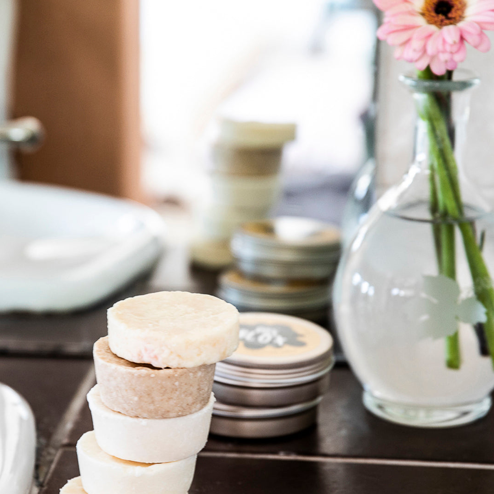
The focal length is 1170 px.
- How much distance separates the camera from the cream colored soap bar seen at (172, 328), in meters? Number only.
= 0.613
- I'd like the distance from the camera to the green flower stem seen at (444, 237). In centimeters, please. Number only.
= 75.8
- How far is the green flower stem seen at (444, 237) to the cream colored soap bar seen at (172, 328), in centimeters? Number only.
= 22.9
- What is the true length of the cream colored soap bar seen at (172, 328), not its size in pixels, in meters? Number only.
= 0.069
